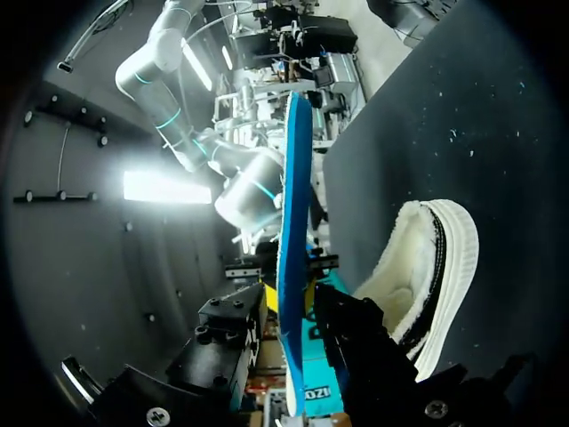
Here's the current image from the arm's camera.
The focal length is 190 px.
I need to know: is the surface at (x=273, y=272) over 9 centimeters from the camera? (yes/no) yes
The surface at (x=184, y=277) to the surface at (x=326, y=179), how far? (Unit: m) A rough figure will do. 3.88
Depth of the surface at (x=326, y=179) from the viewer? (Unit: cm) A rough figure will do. 62
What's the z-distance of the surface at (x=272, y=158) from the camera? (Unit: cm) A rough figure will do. 36
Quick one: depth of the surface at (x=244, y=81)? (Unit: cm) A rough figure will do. 144
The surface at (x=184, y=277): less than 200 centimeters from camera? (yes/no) no
